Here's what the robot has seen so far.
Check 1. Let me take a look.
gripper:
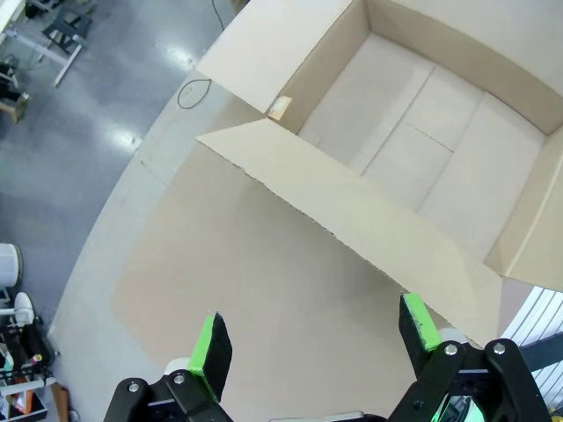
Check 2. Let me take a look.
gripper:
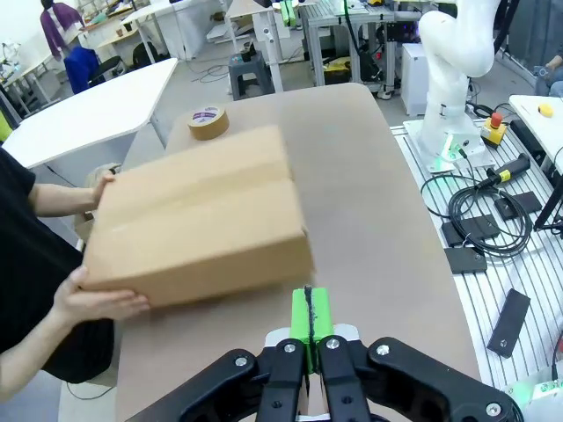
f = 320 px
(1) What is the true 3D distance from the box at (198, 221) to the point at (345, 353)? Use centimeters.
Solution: 36 centimeters.
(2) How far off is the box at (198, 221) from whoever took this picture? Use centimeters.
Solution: 43 centimeters.
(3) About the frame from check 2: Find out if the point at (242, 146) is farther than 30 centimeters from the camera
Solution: Yes.
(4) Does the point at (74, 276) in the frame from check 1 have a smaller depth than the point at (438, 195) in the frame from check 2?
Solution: No.
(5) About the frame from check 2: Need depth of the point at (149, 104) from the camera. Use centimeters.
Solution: 106 centimeters.
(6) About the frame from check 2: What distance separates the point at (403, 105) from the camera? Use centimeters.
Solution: 223 centimeters.
